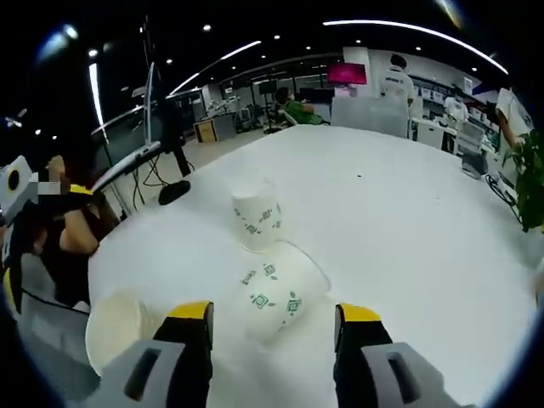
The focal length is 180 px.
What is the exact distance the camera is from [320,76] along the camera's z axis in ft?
12.138

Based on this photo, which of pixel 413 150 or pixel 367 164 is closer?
pixel 367 164

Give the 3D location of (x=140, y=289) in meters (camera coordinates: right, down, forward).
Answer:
(-0.210, 0.113, 0.210)

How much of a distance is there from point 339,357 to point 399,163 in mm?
561

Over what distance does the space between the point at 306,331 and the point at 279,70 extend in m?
5.847

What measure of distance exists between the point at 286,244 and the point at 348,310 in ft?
0.281

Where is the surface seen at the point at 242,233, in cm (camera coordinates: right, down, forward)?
(-4.1, 2.0, 24.0)

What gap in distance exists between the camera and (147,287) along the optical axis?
21.3 cm

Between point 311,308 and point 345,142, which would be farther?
point 345,142

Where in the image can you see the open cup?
(120, 327)

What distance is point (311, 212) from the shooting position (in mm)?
300

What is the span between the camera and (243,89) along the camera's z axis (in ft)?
14.366

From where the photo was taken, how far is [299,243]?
0.248 m

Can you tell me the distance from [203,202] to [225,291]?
0.798 feet

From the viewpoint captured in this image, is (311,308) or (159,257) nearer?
(311,308)

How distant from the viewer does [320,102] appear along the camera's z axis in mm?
3558

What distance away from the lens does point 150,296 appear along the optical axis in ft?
0.656

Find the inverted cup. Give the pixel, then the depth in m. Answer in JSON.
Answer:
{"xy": [257, 215], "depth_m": 0.214}

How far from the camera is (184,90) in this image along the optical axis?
4.122 meters
